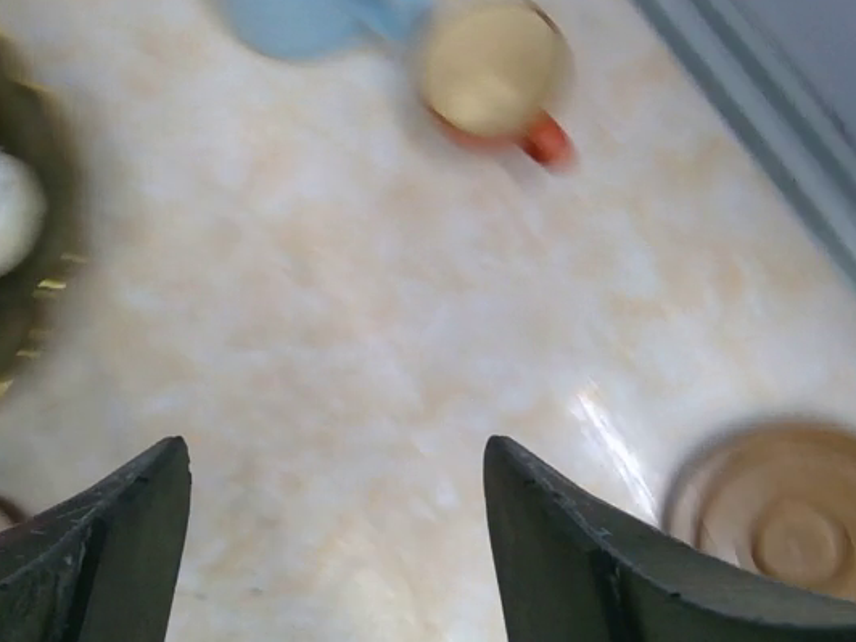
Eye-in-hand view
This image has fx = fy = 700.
### Approaching the light-blue cup near (301, 7) to sweep it apart from the orange cup near (489, 58): come at it from the right or left, in camera terms?
Right

### Is the x-value of the light-blue cup near (301, 7) larger than that of the orange cup near (489, 58) in the image?
No

